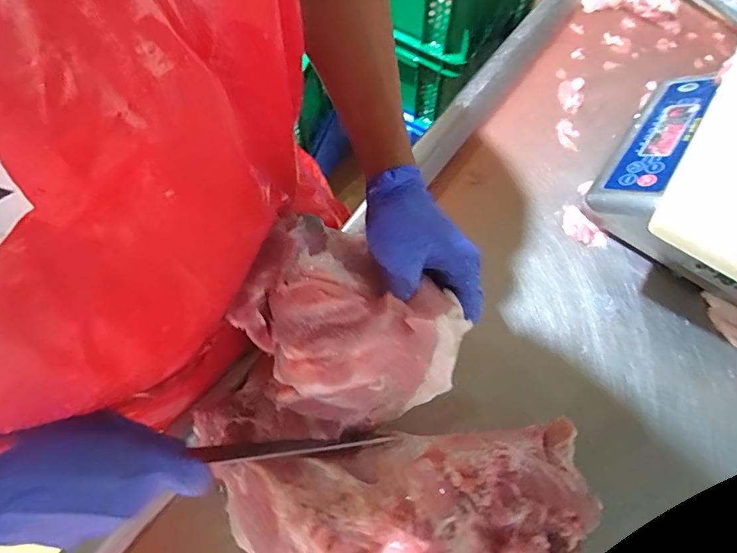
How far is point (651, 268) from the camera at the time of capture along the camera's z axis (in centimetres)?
49.1

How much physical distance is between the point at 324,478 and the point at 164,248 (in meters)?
0.232

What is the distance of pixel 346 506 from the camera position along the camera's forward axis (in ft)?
1.160

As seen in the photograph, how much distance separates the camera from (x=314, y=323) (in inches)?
11.86

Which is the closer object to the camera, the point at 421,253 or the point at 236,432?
the point at 421,253

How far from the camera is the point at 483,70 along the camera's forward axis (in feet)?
1.872

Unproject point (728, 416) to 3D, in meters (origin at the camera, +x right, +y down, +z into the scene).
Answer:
(0.355, 0.138, 0.437)

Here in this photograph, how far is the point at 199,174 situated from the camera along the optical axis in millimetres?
202

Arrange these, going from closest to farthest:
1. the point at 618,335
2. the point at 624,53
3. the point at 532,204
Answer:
the point at 618,335 → the point at 532,204 → the point at 624,53

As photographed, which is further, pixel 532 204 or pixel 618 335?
pixel 532 204

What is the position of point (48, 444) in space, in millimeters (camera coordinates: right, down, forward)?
(-189, 99, 285)

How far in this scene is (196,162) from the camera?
7.74 inches

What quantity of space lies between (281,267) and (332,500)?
0.183 metres

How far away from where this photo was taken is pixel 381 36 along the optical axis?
0.341 meters

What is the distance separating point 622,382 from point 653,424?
0.152 feet

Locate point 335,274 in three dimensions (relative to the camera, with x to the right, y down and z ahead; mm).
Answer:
(-23, -1, 337)

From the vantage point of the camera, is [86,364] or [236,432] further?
[236,432]

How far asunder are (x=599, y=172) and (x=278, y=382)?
429mm

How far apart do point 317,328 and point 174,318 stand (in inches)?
3.43

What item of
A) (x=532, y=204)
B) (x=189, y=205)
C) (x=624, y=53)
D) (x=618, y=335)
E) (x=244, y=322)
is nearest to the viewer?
(x=189, y=205)

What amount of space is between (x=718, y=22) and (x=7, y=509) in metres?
0.907

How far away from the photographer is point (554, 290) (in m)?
0.488

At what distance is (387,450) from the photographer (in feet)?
1.296
